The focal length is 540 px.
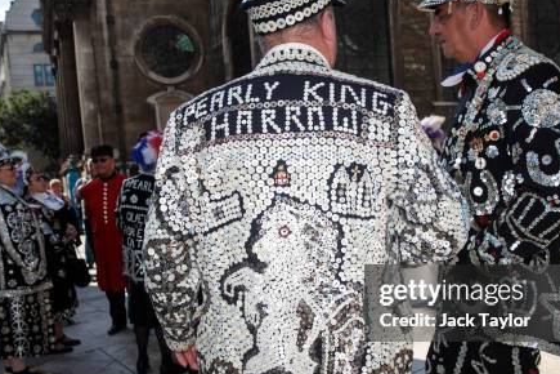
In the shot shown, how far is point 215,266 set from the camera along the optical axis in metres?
1.62

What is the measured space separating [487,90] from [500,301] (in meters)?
0.82

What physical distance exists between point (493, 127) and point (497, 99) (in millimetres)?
106

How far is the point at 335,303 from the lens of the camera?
5.11 ft

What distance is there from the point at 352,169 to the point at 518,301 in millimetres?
934

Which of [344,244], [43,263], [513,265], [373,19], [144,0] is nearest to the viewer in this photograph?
[344,244]

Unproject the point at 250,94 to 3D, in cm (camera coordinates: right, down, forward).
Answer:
(-9, -27, 163)

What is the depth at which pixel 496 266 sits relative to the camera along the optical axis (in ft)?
6.58

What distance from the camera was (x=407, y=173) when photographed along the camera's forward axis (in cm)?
159

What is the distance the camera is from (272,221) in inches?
61.4

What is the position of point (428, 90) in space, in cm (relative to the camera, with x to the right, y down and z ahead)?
(478, -308, 1757)

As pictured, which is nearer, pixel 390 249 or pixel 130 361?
pixel 390 249

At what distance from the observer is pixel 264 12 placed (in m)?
1.66

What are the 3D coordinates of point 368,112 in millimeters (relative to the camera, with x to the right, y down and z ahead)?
(260, -215, 1593)

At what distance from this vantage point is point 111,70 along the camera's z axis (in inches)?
836

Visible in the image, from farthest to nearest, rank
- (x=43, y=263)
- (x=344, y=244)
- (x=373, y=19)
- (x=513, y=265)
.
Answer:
1. (x=373, y=19)
2. (x=43, y=263)
3. (x=513, y=265)
4. (x=344, y=244)

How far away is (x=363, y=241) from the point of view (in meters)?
1.58

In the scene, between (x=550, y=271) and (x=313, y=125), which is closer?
(x=313, y=125)

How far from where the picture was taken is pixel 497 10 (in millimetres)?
2224

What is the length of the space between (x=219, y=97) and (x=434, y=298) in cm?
120

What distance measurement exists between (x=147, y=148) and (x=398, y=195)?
357cm

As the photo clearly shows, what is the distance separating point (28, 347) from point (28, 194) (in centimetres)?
202

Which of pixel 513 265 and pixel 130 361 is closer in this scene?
pixel 513 265
